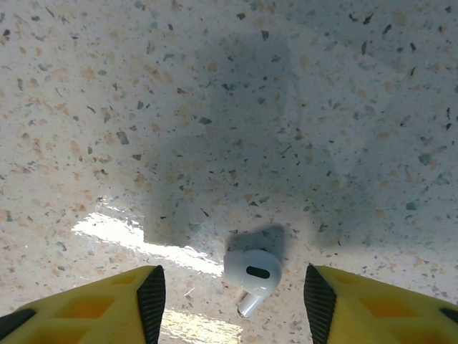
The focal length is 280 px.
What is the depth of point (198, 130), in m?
0.09
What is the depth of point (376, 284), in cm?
7.3
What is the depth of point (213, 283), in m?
0.11
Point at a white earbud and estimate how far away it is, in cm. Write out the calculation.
Position in the image: (253, 270)
Edges: (232, 285), (279, 281)
Size in the image = sqrt((279 - 232)^2 + (285 - 281)^2) = 47 px
Real size: about 1.7 cm
Depth = focal length * real size / size in the image = 280 * 1.7 / 47 = 10.1 cm
